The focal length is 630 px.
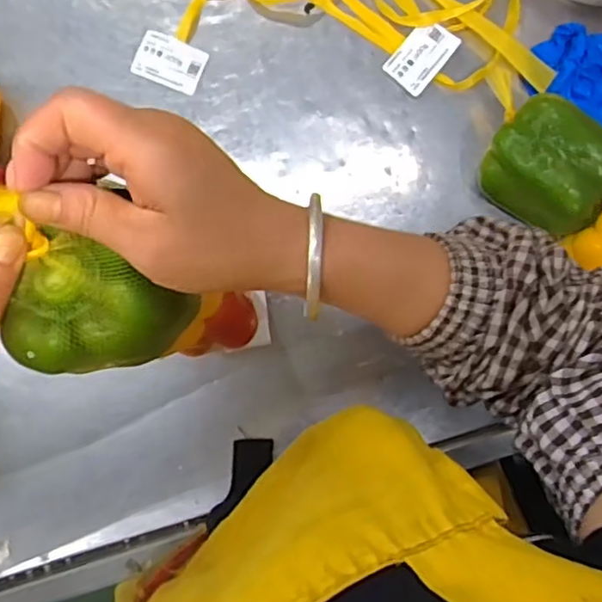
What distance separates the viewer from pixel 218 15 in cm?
54.8

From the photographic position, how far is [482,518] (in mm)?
267

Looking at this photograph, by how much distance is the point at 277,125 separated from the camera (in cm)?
54.5

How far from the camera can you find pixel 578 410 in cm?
29.4

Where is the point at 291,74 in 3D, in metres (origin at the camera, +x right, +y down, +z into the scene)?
(-0.008, -0.202, 0.545)

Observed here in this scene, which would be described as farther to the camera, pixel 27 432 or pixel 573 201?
pixel 27 432

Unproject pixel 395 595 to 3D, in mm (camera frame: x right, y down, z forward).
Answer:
(35, 104, 238)

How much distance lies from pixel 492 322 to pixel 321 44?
1.124 ft

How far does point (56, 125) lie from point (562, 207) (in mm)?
351

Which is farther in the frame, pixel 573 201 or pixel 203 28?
pixel 203 28

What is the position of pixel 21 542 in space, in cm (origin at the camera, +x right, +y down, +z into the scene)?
(-22.2, 19.0, 57.0)

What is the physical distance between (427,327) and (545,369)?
0.211 feet

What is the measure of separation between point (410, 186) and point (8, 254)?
1.129 feet

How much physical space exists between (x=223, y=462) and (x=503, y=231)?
0.320 meters

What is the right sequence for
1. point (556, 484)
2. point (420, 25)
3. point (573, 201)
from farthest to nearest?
point (420, 25)
point (573, 201)
point (556, 484)

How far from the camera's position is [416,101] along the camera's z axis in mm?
530

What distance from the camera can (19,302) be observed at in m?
0.306

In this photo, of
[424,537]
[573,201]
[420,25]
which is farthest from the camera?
[420,25]

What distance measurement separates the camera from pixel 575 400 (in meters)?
0.301

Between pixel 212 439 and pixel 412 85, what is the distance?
34.6 cm

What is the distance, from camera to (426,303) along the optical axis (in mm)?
315

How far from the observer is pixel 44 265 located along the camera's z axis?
0.979ft
